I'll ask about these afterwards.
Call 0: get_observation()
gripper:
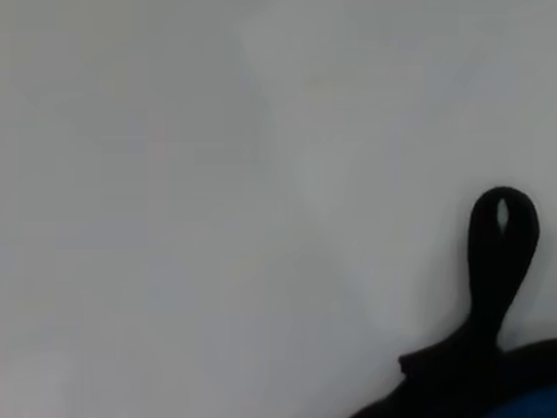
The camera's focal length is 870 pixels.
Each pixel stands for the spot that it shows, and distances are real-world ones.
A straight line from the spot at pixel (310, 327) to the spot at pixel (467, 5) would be 3.7 inches long.
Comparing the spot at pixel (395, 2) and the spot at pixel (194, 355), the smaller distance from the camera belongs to the spot at pixel (194, 355).
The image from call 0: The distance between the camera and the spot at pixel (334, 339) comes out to 7.8 inches.
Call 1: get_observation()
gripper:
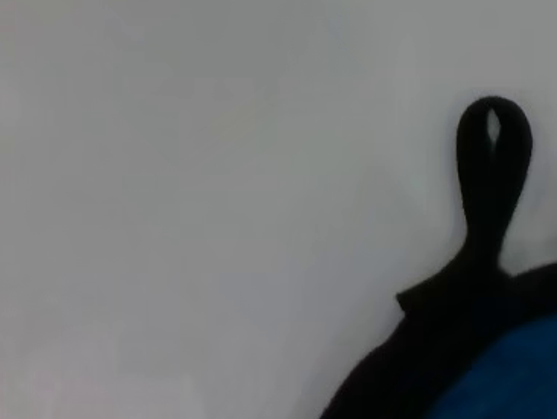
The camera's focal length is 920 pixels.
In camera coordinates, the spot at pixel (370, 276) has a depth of 7.7 inches.
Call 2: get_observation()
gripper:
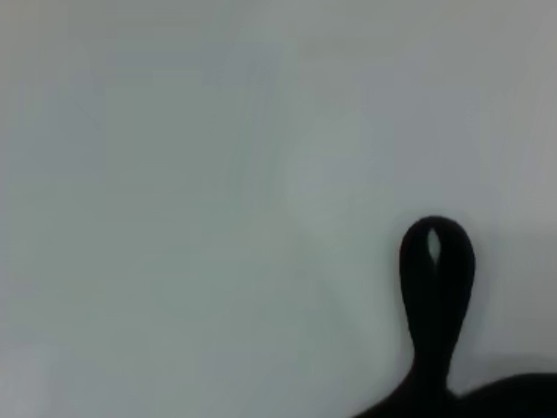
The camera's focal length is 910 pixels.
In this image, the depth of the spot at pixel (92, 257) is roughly 7.6 inches.
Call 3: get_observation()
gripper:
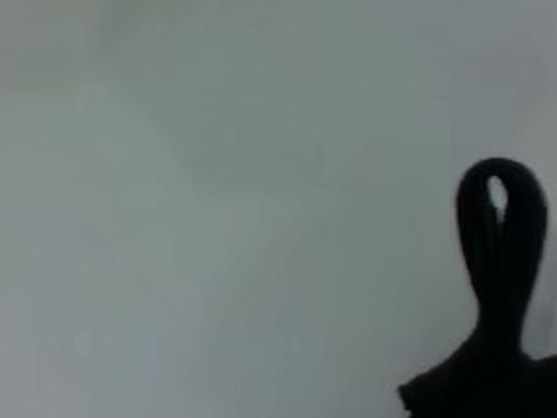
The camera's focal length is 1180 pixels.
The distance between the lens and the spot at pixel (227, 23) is 10.2 inches.
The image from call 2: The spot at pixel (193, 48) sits 8.2 inches from the camera.
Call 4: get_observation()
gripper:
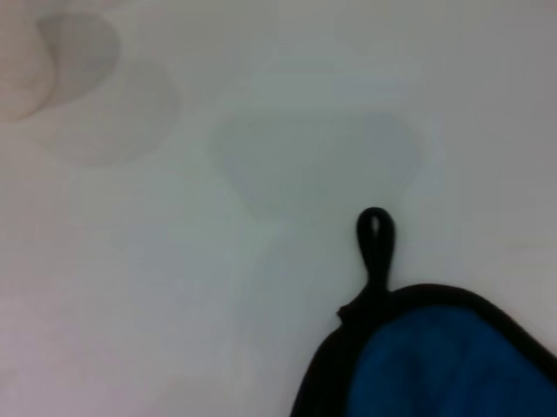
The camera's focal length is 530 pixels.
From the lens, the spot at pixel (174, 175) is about 9.5 inches away.
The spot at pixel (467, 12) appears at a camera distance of 10.8 inches.
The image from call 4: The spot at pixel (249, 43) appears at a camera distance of 10.9 inches.
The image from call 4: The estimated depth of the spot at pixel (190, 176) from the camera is 9.5 inches.
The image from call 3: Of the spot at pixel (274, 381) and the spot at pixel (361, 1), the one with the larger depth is the spot at pixel (361, 1).
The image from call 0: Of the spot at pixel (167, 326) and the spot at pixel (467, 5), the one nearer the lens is the spot at pixel (167, 326).
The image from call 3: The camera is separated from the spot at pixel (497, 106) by 9.9 inches.
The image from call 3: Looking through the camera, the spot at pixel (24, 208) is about 9.3 inches away.
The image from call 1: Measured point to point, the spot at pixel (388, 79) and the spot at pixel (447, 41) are 0.6 inches apart.
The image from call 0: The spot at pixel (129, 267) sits 7.8 inches from the camera.
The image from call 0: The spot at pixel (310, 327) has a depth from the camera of 7.8 inches.
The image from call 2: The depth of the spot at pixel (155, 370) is 7.4 inches.
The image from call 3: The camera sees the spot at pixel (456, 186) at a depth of 9.5 inches.
